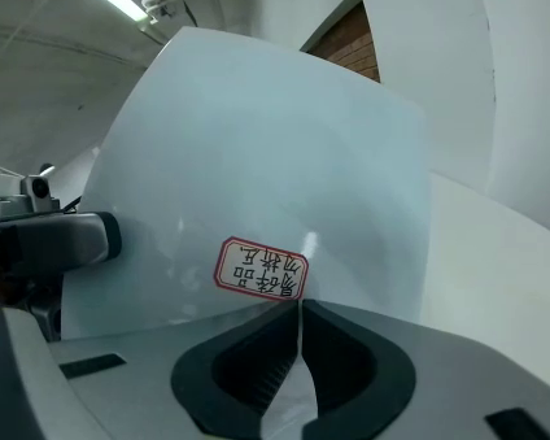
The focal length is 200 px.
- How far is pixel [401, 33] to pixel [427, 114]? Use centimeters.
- 24.3 centimeters
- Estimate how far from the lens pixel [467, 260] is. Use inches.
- 8.9 inches
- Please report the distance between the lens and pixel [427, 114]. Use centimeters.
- 38.2 centimeters
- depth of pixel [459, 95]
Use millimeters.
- 260 millimeters
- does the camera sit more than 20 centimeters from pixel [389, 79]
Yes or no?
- yes
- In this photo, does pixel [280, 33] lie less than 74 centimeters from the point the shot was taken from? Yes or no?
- no
